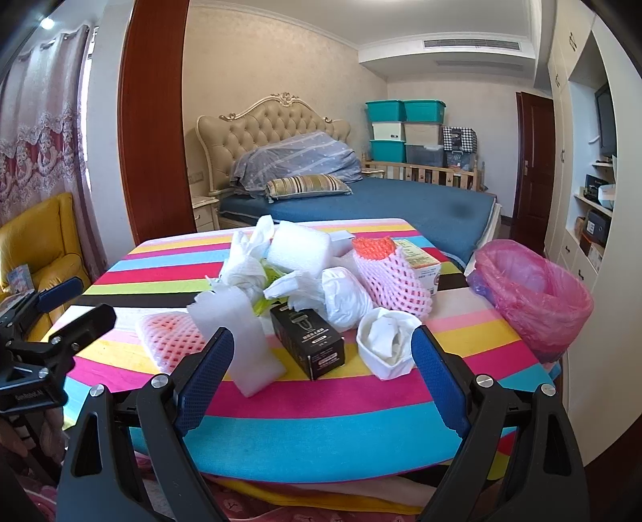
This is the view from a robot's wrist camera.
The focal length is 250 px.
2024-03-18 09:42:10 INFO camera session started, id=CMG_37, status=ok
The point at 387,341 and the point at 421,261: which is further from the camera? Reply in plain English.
In terms of distance to the camera, between the point at 387,341 and the point at 421,261 the larger belongs to the point at 421,261.
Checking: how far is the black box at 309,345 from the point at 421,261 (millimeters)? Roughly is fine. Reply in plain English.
The actual distance between the black box at 309,345 and the point at 421,261 is close to 193 millimetres.
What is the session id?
The session id is CMG_37.
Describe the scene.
A table with a colourful striped cover stands in a bedroom, with a pile of white wrapping, foam netting and a black box on it. Behind it is a bed with a tufted headboard and blue bedding, with stacked storage bins beyond. Black gripper jaws with blue pads reach in from the bottom of the view.
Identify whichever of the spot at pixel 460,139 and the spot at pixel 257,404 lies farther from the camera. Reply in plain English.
In this photo, of the spot at pixel 460,139 and the spot at pixel 257,404, the more distant one is the spot at pixel 460,139.
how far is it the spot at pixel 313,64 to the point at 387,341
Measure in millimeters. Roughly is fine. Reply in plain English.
As the crow flies, the spot at pixel 313,64 to the point at 387,341 is 3402 millimetres.
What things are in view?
In view are a striped table cover, white crumpled wrapping, pink foam netting, a black box, a pink bin lined with a bag, a bed, pillows, storage bins, a yellow armchair, curtains, a door, shelves and black and blue grippers.
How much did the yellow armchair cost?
I can't tell the armchair's price from a photo.
